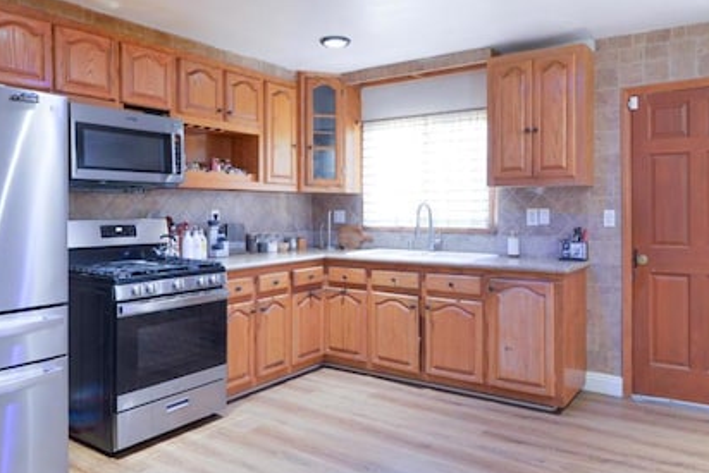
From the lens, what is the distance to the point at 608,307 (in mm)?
3760

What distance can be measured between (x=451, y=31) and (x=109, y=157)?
2208mm

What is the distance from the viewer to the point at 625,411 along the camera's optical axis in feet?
11.4

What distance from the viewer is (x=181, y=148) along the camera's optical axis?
11.2 ft

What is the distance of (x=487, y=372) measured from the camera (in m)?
3.64

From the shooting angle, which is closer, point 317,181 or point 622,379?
point 622,379

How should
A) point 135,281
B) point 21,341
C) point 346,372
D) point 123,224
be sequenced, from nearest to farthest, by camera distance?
point 21,341, point 135,281, point 123,224, point 346,372

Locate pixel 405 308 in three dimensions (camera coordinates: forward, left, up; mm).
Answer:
(3942, -351, -498)

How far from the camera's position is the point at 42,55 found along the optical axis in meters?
2.89

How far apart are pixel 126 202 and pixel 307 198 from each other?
71.1 inches

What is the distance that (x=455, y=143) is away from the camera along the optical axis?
14.5 feet

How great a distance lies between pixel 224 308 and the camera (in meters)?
3.36

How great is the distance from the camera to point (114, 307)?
2.79m

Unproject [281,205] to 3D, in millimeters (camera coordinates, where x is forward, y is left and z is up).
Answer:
(4786, 618, 264)

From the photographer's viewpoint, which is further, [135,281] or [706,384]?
[706,384]

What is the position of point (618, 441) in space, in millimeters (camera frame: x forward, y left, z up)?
(3030, -1396, -1080)

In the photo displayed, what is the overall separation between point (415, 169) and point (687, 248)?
2.00 metres

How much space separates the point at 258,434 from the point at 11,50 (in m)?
2.34

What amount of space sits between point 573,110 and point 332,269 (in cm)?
198

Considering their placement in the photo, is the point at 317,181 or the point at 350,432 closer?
the point at 350,432

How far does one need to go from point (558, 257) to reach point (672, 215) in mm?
736

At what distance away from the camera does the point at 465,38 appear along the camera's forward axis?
3756mm

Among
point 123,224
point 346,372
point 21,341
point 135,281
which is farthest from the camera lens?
point 346,372
